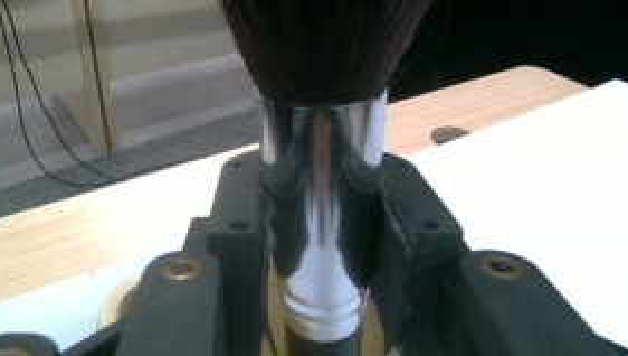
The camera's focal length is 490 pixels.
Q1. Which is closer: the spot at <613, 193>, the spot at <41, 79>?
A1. the spot at <613, 193>

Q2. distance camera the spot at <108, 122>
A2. Estimated at 140.5 cm.

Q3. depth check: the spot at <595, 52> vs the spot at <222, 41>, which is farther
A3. My answer is the spot at <222, 41>.

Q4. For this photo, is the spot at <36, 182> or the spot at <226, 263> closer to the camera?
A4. The spot at <226, 263>, I think.

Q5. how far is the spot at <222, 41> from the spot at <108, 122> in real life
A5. About 43.7 cm.

